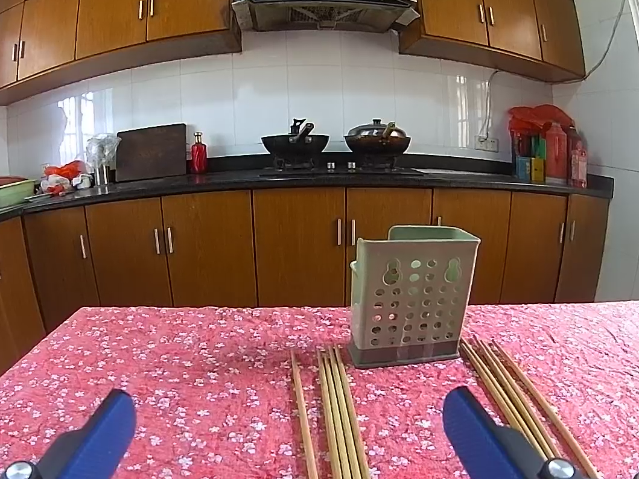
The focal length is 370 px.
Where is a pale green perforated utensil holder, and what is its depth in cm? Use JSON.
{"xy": [411, 279], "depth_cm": 36.7}
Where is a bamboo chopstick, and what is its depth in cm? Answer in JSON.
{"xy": [297, 385], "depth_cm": 36.7}
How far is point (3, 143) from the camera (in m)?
1.782
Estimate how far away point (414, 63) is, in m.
1.773
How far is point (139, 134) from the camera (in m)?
1.821
